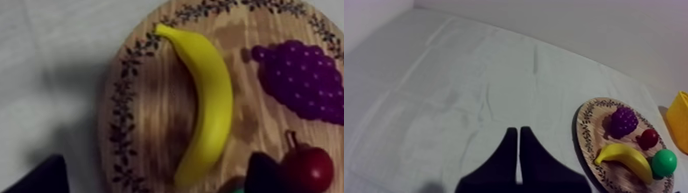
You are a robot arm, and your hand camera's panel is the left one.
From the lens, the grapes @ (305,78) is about 11.5 inches away.
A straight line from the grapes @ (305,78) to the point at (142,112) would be 6.0 inches long.
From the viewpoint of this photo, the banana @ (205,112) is 11.4 inches away.
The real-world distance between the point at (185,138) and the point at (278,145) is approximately 3.7 inches.
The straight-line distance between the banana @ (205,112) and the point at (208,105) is 0.3 inches.
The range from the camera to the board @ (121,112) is 11.8 inches.
